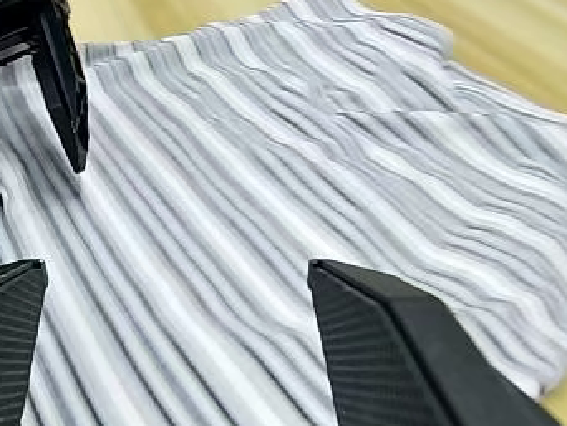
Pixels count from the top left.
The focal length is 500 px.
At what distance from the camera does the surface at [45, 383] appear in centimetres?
15.8 centimeters.

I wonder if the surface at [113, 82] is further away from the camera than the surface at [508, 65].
No.

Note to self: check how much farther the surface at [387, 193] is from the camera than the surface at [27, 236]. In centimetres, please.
4.8 centimeters.

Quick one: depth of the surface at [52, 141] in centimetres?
26.2 centimeters.

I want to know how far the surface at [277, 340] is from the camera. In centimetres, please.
18.7 centimeters.

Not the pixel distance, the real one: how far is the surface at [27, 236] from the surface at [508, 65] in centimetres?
32.0 centimeters.

